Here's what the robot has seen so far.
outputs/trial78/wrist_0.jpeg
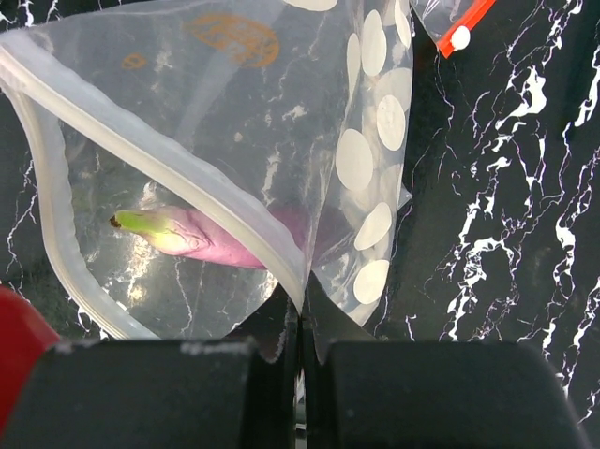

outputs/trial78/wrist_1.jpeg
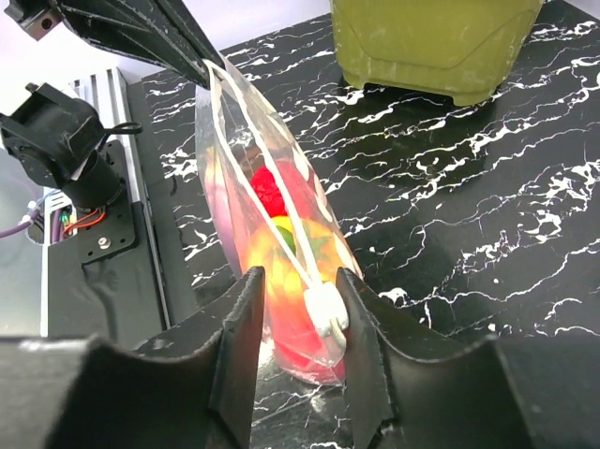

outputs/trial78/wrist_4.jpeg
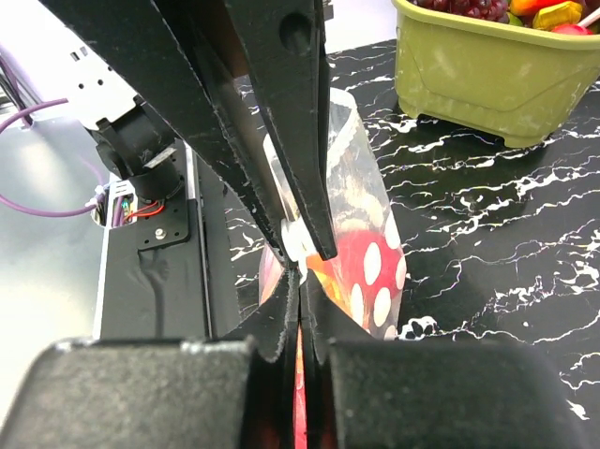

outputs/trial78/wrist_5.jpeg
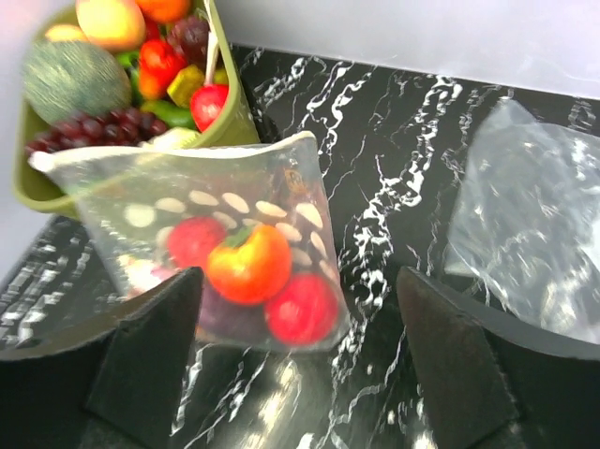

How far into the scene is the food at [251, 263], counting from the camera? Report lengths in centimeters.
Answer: 33.3 centimeters
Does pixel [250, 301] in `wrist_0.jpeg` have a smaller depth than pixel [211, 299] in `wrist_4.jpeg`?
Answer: yes
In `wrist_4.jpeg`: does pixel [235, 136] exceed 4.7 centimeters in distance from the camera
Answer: yes
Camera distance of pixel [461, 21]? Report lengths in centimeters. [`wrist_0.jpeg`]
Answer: 27.1 centimeters
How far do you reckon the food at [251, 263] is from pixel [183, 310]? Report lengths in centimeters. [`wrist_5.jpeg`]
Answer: 20.7 centimeters
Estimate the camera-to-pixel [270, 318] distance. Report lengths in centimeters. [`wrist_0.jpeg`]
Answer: 9.2 centimeters
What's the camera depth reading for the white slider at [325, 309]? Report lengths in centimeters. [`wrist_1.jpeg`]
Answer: 11.9 centimeters
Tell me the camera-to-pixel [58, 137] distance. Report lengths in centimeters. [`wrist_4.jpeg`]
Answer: 63.7 centimeters
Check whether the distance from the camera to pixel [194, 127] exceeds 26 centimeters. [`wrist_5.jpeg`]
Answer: yes
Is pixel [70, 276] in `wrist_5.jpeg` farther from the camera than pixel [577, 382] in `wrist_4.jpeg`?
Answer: yes
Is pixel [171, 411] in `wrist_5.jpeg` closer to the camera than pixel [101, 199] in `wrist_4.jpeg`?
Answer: yes
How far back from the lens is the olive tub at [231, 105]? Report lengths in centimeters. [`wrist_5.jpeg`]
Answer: 36.6 centimeters
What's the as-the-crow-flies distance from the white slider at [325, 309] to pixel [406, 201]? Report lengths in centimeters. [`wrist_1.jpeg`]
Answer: 33.3 centimeters
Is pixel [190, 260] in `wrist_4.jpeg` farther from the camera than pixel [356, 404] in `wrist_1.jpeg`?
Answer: yes
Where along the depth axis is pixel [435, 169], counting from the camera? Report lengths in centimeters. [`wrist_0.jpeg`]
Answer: 33.1 centimeters
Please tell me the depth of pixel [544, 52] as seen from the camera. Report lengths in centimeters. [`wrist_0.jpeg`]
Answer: 31.1 centimeters
